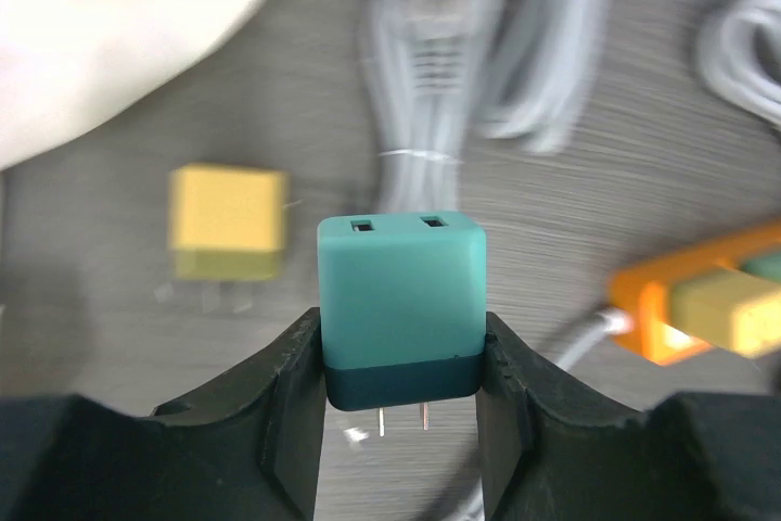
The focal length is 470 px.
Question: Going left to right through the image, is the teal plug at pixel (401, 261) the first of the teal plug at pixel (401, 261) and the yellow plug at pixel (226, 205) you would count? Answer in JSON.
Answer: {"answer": "no"}

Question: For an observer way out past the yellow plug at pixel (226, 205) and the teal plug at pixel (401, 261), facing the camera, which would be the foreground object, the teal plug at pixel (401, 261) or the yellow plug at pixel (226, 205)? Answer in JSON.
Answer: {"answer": "the yellow plug"}

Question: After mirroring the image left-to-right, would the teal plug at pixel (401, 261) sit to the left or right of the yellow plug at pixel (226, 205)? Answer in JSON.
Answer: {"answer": "left"}

